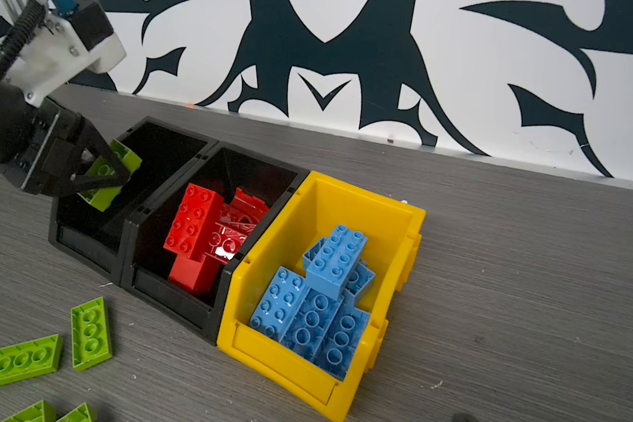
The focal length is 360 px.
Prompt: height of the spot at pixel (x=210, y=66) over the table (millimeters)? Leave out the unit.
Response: 53

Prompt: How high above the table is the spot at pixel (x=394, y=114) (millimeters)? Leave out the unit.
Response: 19

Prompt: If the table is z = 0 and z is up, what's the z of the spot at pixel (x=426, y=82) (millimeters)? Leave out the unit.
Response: 71

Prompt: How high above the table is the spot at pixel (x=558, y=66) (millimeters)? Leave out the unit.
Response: 108

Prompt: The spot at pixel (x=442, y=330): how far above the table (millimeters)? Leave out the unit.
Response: 0

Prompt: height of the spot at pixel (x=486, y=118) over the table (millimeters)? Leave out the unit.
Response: 34

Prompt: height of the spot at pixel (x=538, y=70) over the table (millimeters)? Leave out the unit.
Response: 101

